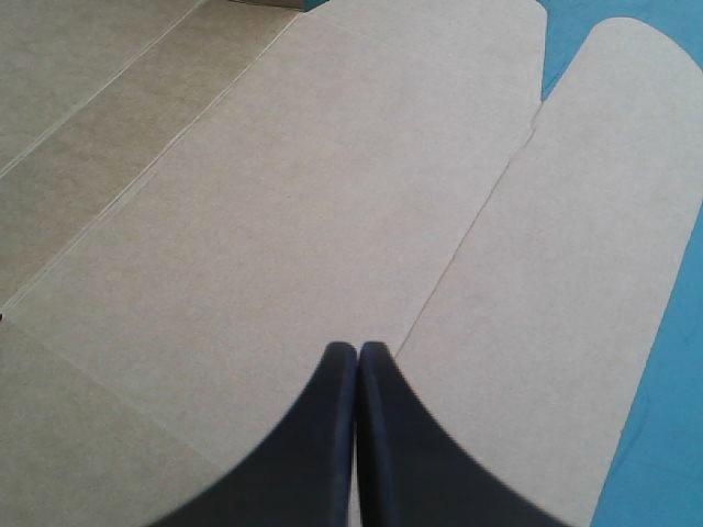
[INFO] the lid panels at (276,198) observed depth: 0.317 m
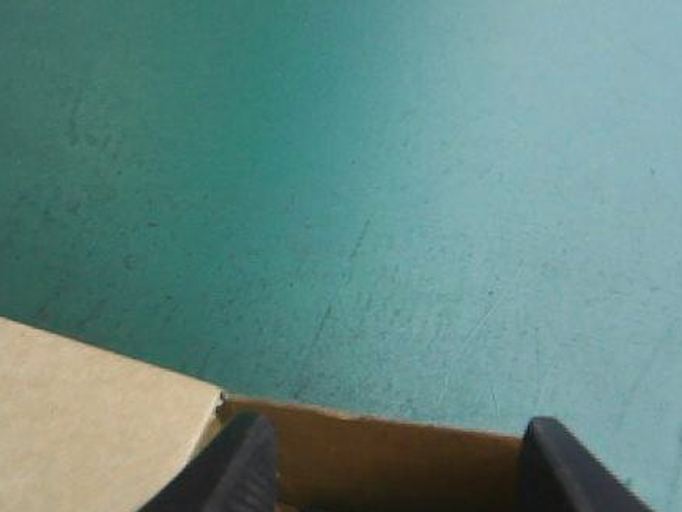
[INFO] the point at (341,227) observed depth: 0.445 m
